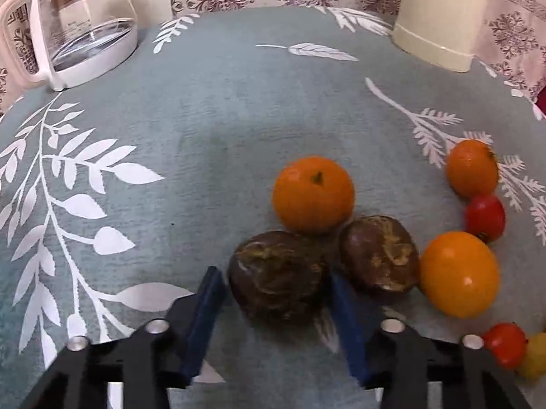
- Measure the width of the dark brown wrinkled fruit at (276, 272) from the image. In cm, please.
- Close to 4.1 centimeters.
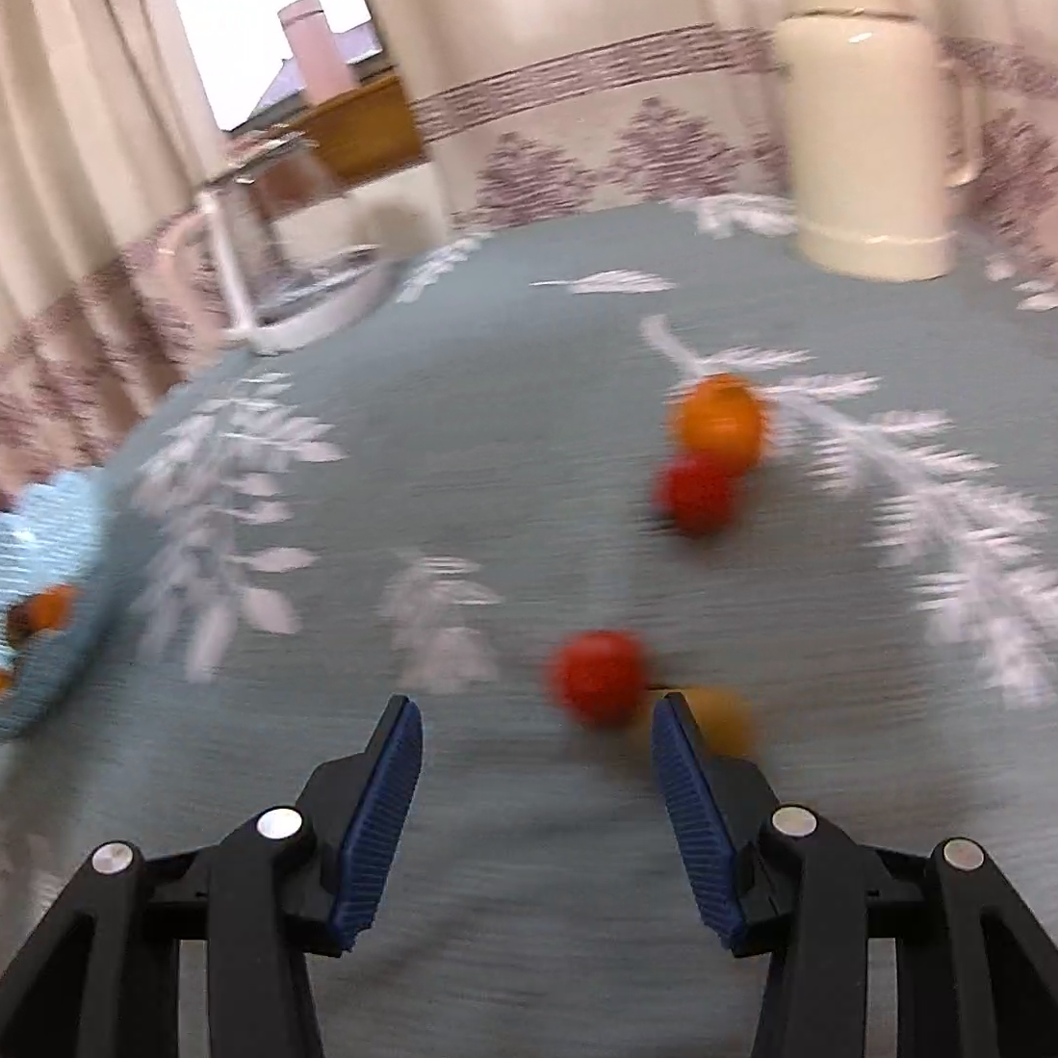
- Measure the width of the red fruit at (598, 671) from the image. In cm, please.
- Close to 2.5 centimeters.
